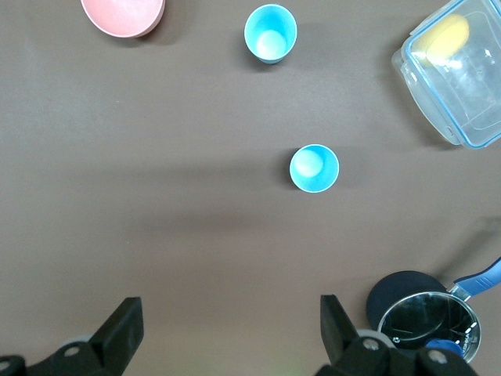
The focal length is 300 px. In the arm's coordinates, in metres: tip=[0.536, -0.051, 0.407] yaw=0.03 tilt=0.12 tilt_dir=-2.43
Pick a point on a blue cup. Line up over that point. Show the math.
Blue cup: pixel (314, 164)
Going straight down, the gripper lands at: (265, 179)
Offset right in the picture ≈ 0.088 m
Offset up in the picture ≈ 0.029 m
Picture right, in the arm's axes = (cos(yaw), sin(yaw)) = (cos(0.03), sin(0.03)) = (1.000, 0.030)
Picture up, in the arm's axes = (-sin(yaw), cos(yaw)) = (-0.030, 1.000)
Move = offset right × picture right + offset up × picture up = 0.088 × (1.000, 0.030) + 0.029 × (-0.030, 1.000) = (0.087, 0.032) m
Goal = tip + move = (0.536, -0.051) + (0.087, 0.032) = (0.623, -0.019) m
Length of the move = √(0.087² + 0.032²) = 0.093 m
Lined up to begin with (within 0.02 m)? 0.093 ≥ 0.02, so no
